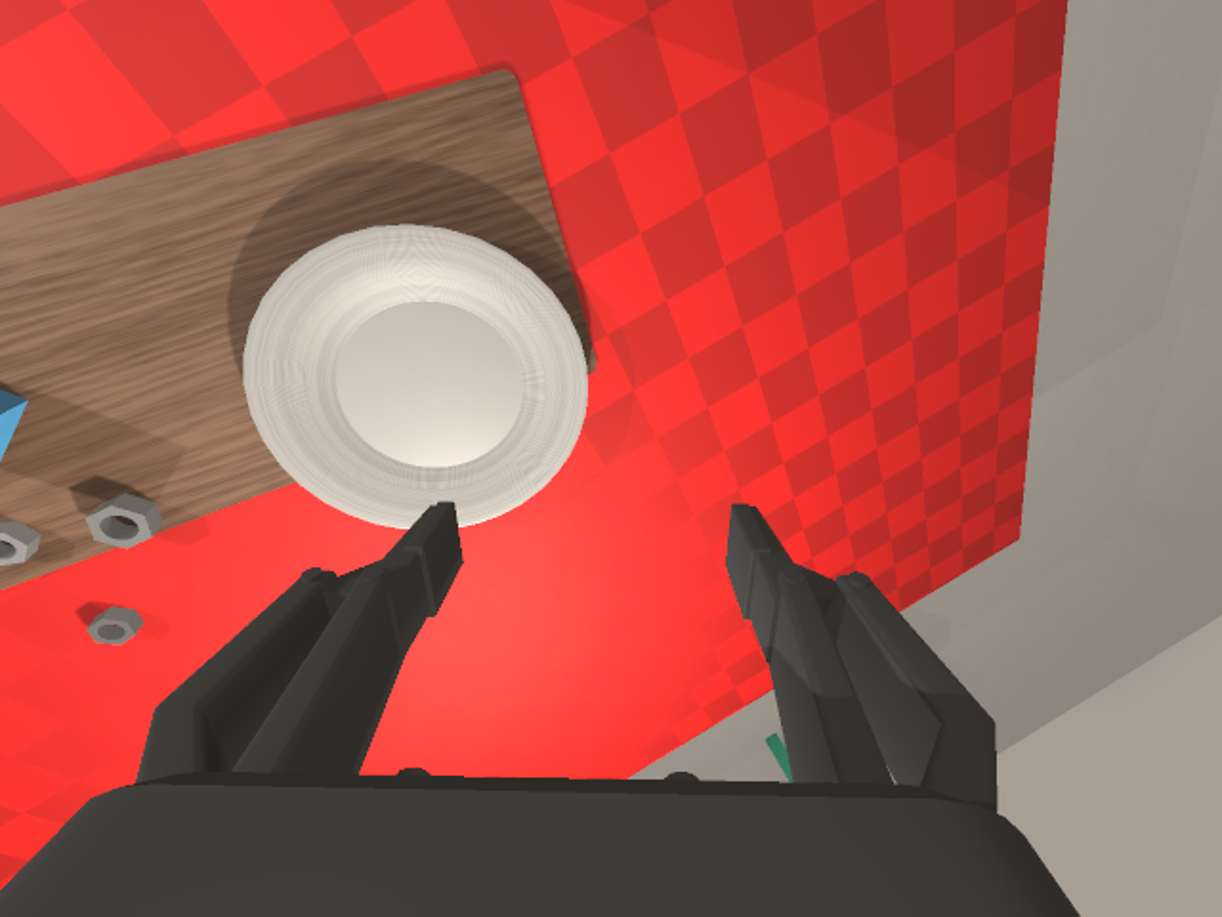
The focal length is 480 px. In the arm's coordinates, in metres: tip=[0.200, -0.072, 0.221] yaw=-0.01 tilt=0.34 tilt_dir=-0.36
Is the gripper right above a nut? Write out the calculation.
Nut: pixel (119, 530)
Spot straight below the gripper: (504, 336)
Error right in the image ~ -0.289 m
Error up in the image ~ -0.113 m
Image right, in the arm's axes = (cos(yaw), sin(yaw)) = (cos(-0.01), sin(-0.01)) = (1.000, -0.010)
Image up, in the arm's axes = (-sin(yaw), cos(yaw)) = (0.010, 1.000)
Move = error right * image right + error up * image up = -0.289 * (1.000, -0.010) + (-0.113) * (0.010, 1.000) = (-0.290, -0.110) m
Target = tip + move = (0.200, -0.072) + (-0.290, -0.110) = (-0.090, -0.182) m
Length of the move = sqrt((-0.290)**2 + (-0.110)**2) = 0.310 m
Lined up (within 0.02 m)? 0.310 >= 0.02, so no
